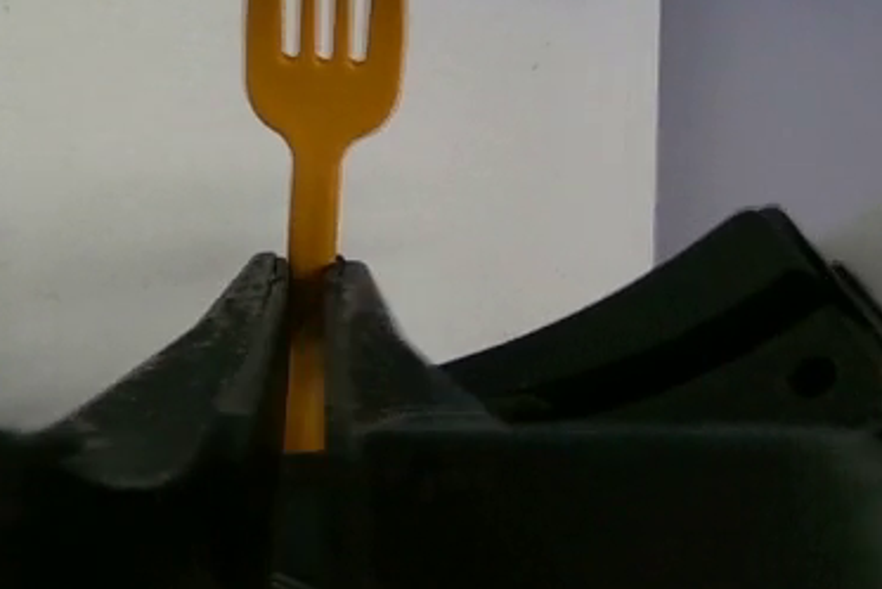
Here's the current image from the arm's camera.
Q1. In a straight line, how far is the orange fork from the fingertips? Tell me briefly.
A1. That's about 0.03 metres.

